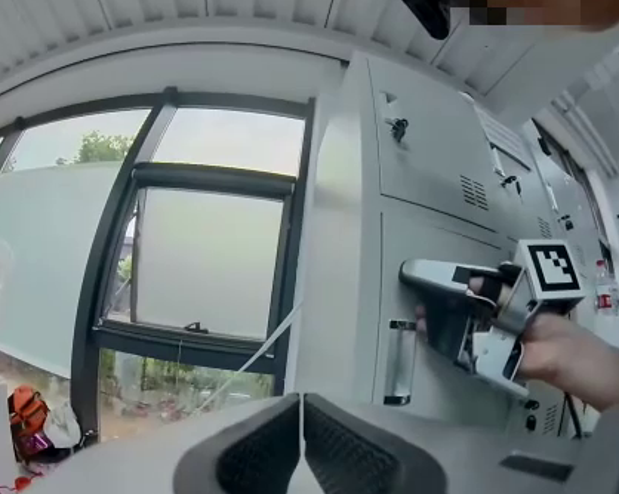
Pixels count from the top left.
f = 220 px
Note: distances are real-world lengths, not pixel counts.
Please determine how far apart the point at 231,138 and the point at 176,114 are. 46.4 cm
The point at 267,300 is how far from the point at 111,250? 81.5 cm
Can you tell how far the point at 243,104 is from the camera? 134.0 cm
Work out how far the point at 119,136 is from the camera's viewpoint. 114.0 cm
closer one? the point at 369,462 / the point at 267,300 the point at 369,462
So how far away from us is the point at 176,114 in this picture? 127.5 cm
